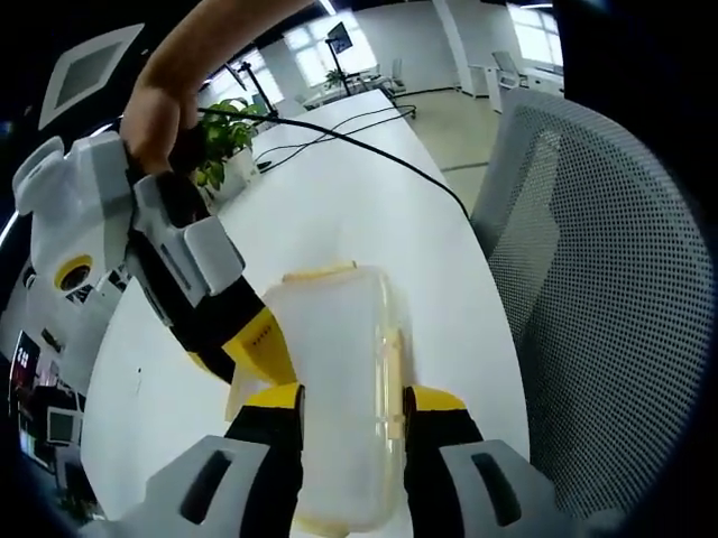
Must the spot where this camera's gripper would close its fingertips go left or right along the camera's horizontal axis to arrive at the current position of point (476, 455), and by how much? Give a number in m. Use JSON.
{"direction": "right", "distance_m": 0.036}

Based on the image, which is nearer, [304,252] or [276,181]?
[304,252]

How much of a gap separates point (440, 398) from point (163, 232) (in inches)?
5.49

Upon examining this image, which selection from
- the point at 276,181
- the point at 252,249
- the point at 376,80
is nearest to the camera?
the point at 252,249

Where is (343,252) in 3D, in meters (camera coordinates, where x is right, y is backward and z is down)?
(-0.014, -0.293, -0.030)

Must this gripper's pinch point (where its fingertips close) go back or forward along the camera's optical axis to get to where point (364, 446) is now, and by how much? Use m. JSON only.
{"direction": "forward", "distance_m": 0.025}

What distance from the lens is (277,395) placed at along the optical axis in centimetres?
9.0

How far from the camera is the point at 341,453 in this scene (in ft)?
0.492

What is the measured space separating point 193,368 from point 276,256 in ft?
0.679

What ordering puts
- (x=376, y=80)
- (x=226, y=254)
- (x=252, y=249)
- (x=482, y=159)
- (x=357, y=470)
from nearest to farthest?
(x=226, y=254), (x=357, y=470), (x=252, y=249), (x=482, y=159), (x=376, y=80)

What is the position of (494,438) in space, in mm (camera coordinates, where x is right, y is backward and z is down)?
(101, -120, 117)

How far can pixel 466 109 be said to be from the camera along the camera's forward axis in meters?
2.721

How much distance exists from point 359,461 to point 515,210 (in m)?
0.268

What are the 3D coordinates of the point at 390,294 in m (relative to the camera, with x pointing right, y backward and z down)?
(0.035, -0.232, 0.017)

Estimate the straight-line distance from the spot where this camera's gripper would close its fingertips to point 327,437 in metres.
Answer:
0.092

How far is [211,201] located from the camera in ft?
2.109

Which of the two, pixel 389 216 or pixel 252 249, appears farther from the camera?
pixel 252 249

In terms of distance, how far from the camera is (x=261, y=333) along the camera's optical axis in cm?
10.2

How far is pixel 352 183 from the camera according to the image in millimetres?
403

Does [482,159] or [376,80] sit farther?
[376,80]

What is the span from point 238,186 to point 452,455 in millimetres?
754

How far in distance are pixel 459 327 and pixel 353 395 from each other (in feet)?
0.346

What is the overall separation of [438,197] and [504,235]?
0.379 feet

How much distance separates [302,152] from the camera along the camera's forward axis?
0.649 metres

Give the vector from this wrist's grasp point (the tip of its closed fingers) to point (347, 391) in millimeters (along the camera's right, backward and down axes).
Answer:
(-4, -59, 46)

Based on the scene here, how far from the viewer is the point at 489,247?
0.808 feet

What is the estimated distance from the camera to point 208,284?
8.4 centimetres
